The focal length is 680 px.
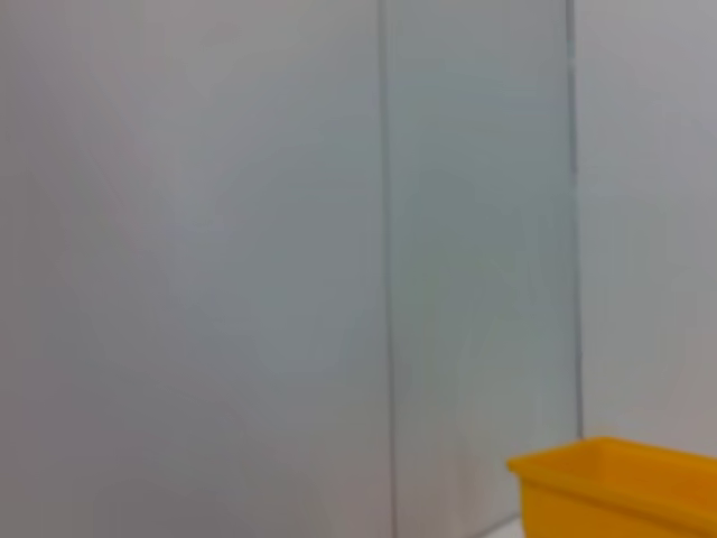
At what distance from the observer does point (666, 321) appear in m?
0.860

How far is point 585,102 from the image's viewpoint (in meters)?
0.910

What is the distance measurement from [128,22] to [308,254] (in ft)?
0.689

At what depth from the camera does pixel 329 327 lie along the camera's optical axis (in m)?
0.562

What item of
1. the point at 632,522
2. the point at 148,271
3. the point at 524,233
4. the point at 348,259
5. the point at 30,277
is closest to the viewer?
the point at 30,277

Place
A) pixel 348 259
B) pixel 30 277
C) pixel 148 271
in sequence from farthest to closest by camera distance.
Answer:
pixel 348 259
pixel 148 271
pixel 30 277

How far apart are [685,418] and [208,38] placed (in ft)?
2.364

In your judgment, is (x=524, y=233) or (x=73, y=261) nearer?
(x=73, y=261)

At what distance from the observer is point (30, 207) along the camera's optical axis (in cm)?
38.7

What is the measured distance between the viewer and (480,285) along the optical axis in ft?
2.430

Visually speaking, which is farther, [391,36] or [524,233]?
[524,233]

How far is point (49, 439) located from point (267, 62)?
300 mm

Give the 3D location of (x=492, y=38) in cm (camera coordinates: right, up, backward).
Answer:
(15.6, 25.8, -75.8)

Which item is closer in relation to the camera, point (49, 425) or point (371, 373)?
point (49, 425)

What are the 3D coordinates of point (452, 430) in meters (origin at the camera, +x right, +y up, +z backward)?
(0.103, -0.162, -0.697)

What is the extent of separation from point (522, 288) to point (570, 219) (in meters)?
0.164

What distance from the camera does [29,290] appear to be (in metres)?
0.387

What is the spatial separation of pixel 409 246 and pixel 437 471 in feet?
0.743

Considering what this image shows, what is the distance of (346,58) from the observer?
0.578 metres

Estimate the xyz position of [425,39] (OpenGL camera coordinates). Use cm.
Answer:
(7.2, 22.5, -66.3)

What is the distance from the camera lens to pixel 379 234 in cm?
60.9

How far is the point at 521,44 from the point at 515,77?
43 millimetres

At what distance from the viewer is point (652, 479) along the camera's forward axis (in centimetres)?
62.0
